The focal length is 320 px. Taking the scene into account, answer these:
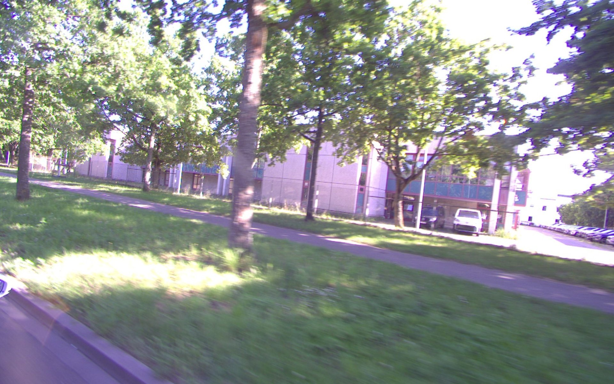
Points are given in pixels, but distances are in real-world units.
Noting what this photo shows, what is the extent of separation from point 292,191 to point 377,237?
20.5 metres

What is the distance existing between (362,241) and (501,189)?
21662 mm

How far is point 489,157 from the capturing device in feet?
38.4

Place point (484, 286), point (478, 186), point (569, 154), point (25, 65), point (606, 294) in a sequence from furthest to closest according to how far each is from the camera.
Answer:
point (478, 186) → point (569, 154) → point (25, 65) → point (606, 294) → point (484, 286)

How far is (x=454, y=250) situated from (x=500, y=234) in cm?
1897

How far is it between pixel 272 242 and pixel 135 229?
333 centimetres

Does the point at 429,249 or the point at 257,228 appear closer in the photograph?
the point at 429,249

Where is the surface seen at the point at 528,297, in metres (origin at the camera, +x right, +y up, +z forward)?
(3.87, -1.63, 5.56)

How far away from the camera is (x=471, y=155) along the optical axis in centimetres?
1362

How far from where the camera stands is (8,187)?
14.5m

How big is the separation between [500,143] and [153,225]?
34.8 feet

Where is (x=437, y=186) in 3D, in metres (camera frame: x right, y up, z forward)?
(11.86, 1.24, 28.87)

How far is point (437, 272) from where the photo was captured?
703cm

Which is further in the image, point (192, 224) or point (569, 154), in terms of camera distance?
point (569, 154)

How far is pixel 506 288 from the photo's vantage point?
6310 millimetres

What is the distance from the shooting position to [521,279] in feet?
23.8

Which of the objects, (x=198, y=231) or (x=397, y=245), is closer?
(x=198, y=231)

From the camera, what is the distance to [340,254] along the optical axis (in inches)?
282

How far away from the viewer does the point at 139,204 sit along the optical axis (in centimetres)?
1420

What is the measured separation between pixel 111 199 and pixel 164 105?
19.1 feet

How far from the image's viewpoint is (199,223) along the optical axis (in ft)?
31.4

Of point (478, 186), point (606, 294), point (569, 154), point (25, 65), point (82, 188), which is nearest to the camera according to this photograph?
point (606, 294)

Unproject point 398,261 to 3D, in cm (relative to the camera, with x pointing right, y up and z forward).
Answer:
(224, -145, 782)
